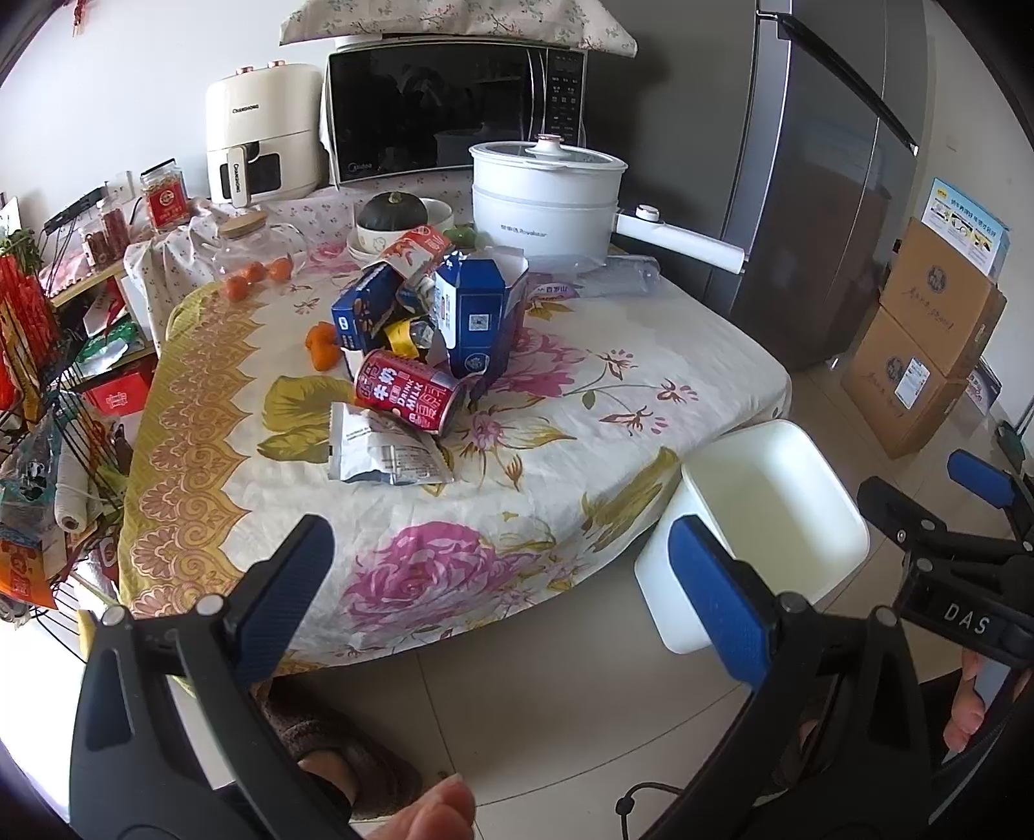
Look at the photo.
| the red drink can physical width (millimeters) | 49 |
| viewer distance to the air fryer (millimeters) | 492 |
| point-to-point distance the silver snack wrapper at pixel (382, 448)–the red drink can at pixel (409, 389) (millimeters) | 51 |
| more distant of the floral-cloth table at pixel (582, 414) / the white electric pot | white electric pot |
| the microwave z-depth (millimeters) | 533 |
